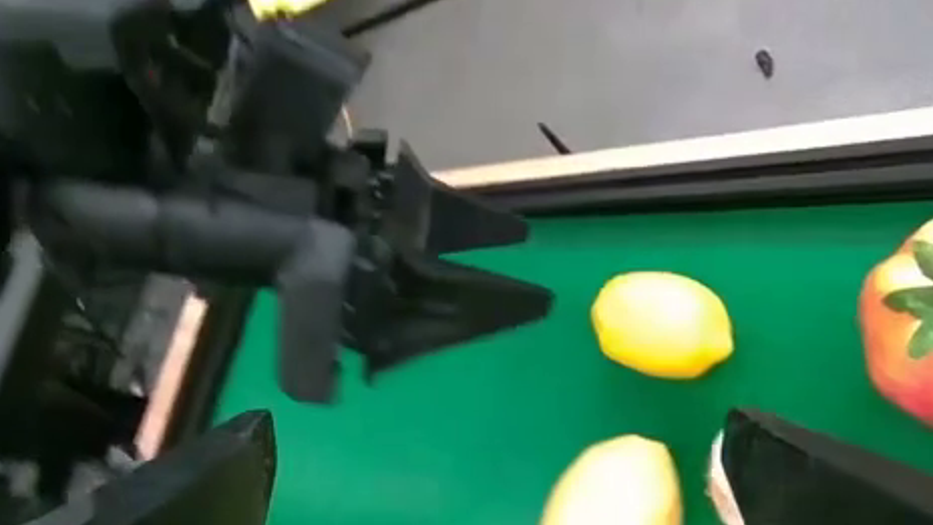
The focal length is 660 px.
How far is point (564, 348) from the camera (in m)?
0.374
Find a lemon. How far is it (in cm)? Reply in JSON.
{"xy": [662, 324], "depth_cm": 28.6}
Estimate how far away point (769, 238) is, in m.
0.309
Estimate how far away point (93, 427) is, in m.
0.955
